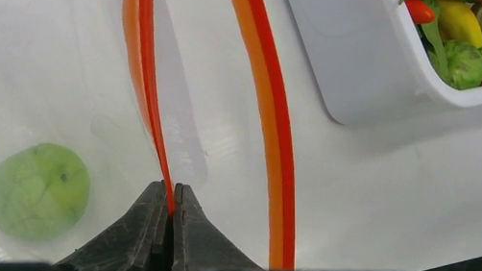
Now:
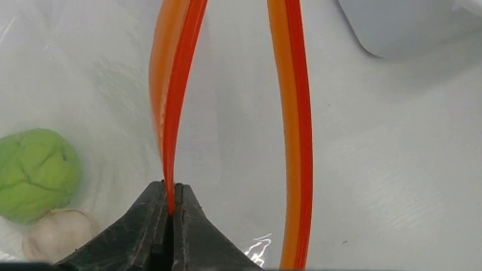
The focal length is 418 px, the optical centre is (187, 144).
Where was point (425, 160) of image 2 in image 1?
[370, 218]
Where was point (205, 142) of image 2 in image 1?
[192, 173]
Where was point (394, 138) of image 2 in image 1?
[347, 195]
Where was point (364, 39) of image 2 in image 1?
[332, 106]
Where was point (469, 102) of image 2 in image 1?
[405, 174]
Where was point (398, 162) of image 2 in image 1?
[349, 217]
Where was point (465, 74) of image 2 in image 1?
[403, 150]
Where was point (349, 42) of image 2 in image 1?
[319, 107]
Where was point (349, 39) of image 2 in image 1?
[318, 104]
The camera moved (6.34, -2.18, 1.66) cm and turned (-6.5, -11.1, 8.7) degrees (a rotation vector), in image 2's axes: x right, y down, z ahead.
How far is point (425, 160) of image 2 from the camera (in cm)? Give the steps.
Same point in image 1: (370, 218)
Lens distortion: small
With the camera's turn undone = (370, 218) rotated by (6.5, 11.1, -8.7) degrees = (481, 138)
Disparity in x = 481 - 425 = 56 px
Pixels from centre = 481 - 187 = 294 px
Depth = (focal length · move right - pixels from centre · move ahead) / disparity = (418 · 6.34 - 294 · 1.66) / 56 = (2650.12 - 488.04) / 56 = 2162.08 / 56 = 38.6 cm
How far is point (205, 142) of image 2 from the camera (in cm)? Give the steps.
Same point in image 1: (192, 173)
Lens distortion: small
With the camera's turn undone = (192, 173) rotated by (6.5, 11.1, -8.7) degrees = (275, 118)
Disparity in x = 275 - 205 = 70 px
Pixels from centre = 275 - 187 = 88 px
Depth = (focal length · move right - pixels from centre · move ahead) / disparity = (418 · 6.34 - 88 · 1.66) / 70 = (2650.12 - 146.08) / 70 = 2504.04 / 70 = 35.8 cm
